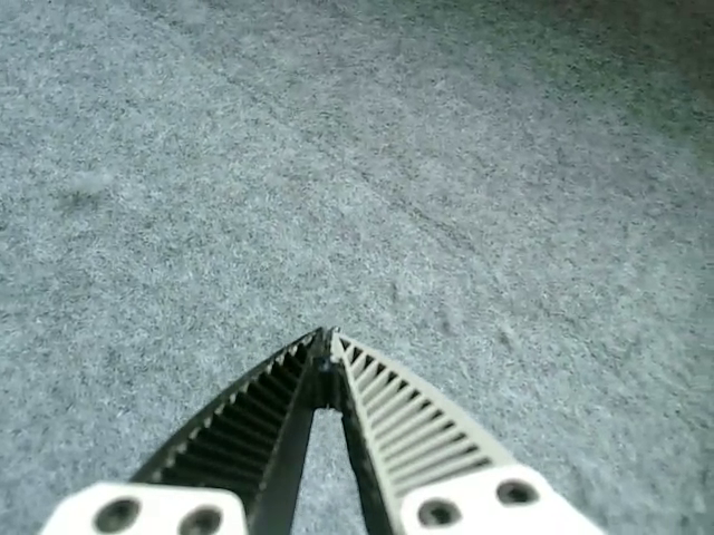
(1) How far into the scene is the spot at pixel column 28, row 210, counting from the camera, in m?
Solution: Around 0.227 meters.
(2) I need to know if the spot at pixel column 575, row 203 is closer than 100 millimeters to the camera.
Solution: No.
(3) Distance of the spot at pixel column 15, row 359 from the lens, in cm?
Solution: Around 19.4 centimeters.
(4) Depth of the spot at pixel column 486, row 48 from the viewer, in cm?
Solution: Around 30.5 centimeters.
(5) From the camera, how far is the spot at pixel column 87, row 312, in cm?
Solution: Around 20.6 centimeters.
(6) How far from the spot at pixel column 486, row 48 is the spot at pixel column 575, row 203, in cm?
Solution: Around 11.7 centimeters.
